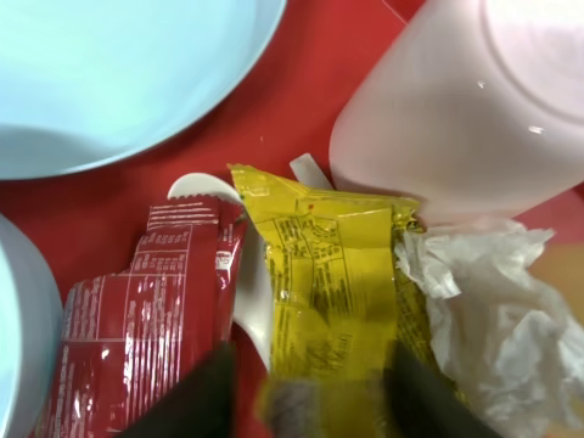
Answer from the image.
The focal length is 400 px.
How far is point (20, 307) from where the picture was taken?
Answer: ~9.8 centimeters
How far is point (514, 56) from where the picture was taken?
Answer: ~7.4 centimeters
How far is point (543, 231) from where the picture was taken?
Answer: ~10.2 centimeters
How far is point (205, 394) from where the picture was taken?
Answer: ~7.0 centimeters
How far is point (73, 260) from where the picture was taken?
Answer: ~14.3 centimeters
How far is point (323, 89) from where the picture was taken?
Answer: ~16.1 centimeters
